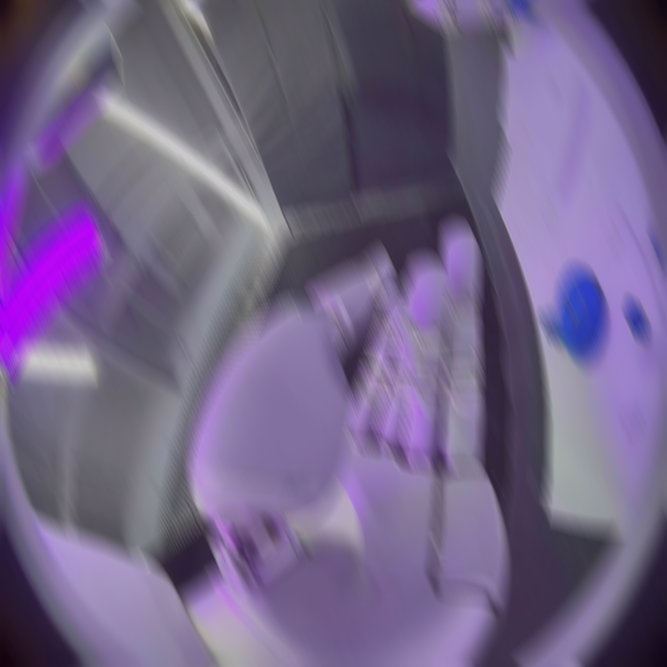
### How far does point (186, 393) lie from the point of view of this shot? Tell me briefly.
110.0 centimeters, roughly.

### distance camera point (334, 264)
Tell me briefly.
About 105.6 centimeters from the camera.

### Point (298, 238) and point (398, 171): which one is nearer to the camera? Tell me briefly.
Point (398, 171), I think.

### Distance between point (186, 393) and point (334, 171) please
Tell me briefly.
Roughly 157.9 centimeters.

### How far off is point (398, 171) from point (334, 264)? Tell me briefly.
approx 61.3 centimeters

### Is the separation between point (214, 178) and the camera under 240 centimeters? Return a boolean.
True

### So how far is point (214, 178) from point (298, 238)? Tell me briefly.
Around 78.6 centimeters.

